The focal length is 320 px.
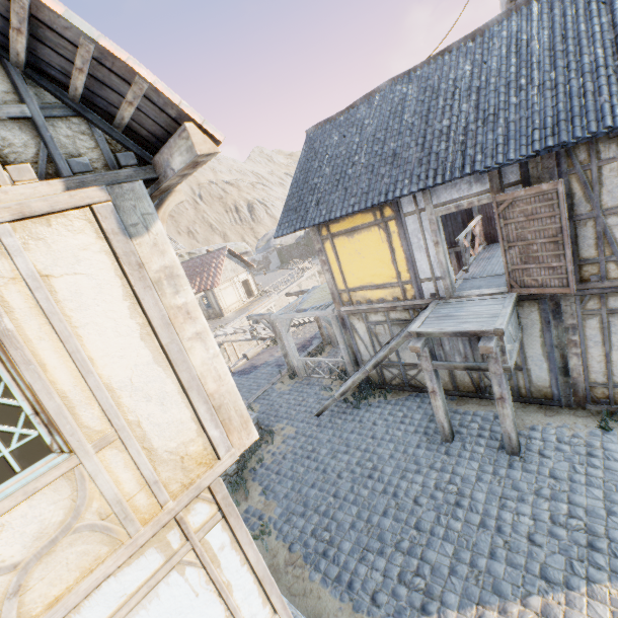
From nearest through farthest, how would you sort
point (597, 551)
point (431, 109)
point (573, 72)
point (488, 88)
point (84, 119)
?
point (84, 119) → point (597, 551) → point (573, 72) → point (488, 88) → point (431, 109)

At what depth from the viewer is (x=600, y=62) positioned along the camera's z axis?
5.71 m

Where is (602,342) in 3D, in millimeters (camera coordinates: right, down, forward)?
(6158, 717, 6924)

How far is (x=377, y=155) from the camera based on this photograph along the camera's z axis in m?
8.58

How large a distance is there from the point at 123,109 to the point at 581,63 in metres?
7.71

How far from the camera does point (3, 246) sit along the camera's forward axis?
92.1 inches

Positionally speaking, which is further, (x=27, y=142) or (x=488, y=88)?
(x=488, y=88)

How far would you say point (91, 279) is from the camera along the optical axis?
2.71 metres

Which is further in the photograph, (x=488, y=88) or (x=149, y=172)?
(x=488, y=88)

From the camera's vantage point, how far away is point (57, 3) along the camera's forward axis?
2079mm

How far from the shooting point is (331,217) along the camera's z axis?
873cm

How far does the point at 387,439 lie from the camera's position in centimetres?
876

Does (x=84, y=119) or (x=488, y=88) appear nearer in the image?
(x=84, y=119)

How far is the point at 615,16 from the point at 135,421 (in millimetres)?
9886

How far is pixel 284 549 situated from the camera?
6738mm

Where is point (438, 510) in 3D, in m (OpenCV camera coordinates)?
(2.58, 4.02, 6.48)

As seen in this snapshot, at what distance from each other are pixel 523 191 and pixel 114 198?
6997 mm

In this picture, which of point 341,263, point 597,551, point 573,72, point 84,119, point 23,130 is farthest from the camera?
point 341,263

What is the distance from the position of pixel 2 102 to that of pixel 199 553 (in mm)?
4453

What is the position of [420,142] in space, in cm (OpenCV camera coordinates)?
(265, -394, 778)

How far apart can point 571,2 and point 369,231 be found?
19.4 ft

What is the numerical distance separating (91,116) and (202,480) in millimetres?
3555

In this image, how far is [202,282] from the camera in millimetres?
31061
